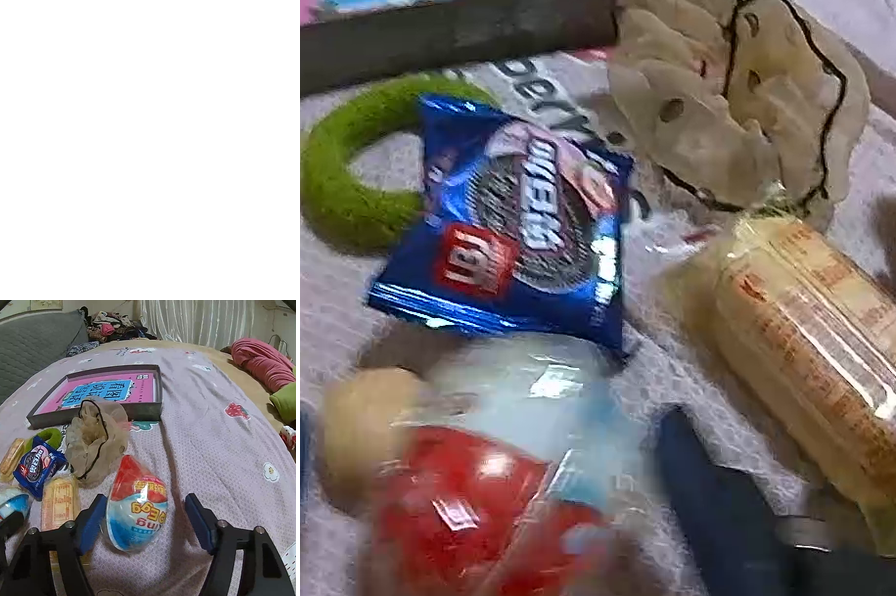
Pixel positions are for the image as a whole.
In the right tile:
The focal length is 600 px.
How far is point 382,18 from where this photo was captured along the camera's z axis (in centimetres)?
21.7

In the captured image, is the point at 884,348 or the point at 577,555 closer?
the point at 577,555

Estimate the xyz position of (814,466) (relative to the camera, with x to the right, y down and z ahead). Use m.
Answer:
(0.057, 0.043, 0.145)

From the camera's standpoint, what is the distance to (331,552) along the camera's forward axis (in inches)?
4.93

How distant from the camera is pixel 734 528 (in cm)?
8.7

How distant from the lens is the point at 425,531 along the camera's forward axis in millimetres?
94

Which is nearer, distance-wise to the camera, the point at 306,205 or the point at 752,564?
the point at 752,564

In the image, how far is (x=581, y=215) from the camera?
165 mm

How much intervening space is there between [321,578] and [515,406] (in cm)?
6.9

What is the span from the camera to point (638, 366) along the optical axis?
0.530 feet

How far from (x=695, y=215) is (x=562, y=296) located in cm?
6.1

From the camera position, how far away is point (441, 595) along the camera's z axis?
0.308 feet

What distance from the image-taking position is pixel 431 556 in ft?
0.306

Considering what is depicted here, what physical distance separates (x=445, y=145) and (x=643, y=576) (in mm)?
128

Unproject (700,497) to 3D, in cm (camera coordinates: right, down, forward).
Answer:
(1.8, 3.3, 9.8)

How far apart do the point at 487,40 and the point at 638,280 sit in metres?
0.137

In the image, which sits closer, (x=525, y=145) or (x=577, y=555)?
(x=577, y=555)
